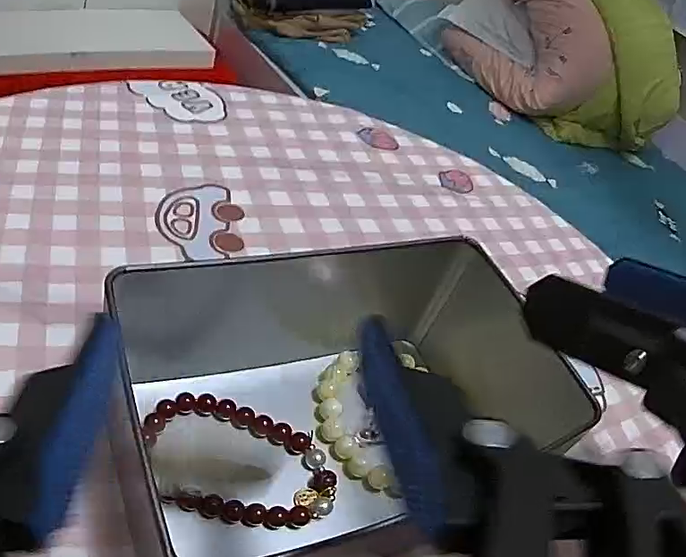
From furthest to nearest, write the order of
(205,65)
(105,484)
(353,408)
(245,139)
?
(205,65)
(245,139)
(353,408)
(105,484)

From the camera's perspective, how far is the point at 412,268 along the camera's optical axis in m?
0.22

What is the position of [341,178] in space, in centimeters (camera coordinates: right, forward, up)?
(-0.1, 35.2, 6.4)

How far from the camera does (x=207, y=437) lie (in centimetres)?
19.4

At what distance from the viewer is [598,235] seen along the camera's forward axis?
40.15 inches

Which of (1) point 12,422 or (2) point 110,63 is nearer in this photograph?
(1) point 12,422

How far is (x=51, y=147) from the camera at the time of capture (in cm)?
28.3

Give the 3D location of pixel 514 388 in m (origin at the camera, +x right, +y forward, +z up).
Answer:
(0.067, 0.205, -0.044)

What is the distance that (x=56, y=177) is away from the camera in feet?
0.88

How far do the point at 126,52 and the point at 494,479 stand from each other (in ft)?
4.03

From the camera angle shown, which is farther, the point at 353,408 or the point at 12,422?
the point at 353,408

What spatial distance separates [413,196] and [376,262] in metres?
0.17

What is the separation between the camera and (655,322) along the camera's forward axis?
118 millimetres

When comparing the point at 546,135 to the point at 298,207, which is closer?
the point at 298,207

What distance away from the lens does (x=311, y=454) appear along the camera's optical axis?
0.662 feet

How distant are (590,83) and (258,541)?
4.495 feet

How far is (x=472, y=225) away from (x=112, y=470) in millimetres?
267

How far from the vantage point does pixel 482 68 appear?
1385 millimetres

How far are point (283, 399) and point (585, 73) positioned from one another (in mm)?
1308

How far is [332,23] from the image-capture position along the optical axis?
1293 mm

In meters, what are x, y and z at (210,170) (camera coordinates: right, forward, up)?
(-0.078, 0.315, 0.064)

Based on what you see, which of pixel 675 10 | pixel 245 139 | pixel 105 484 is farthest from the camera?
pixel 675 10

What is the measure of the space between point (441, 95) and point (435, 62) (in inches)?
9.32
